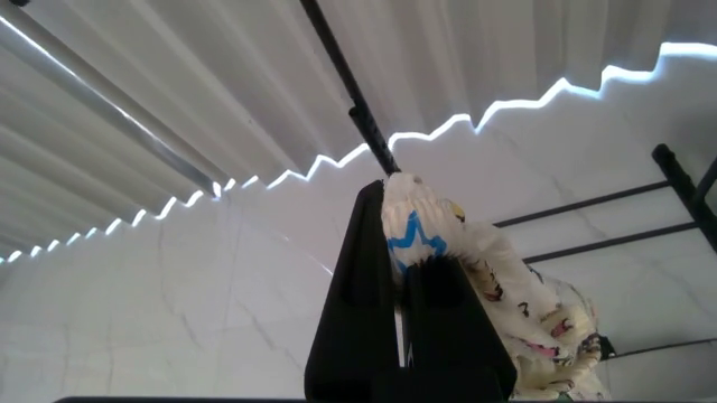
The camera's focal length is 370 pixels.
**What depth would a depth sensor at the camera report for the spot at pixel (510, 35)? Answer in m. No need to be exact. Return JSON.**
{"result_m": 1.2}

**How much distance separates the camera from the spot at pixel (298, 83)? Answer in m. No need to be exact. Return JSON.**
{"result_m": 1.3}

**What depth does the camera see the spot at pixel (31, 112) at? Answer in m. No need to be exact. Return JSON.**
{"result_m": 1.4}

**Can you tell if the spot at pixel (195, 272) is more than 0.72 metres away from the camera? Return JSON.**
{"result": true}

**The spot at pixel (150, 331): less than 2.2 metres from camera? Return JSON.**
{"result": true}

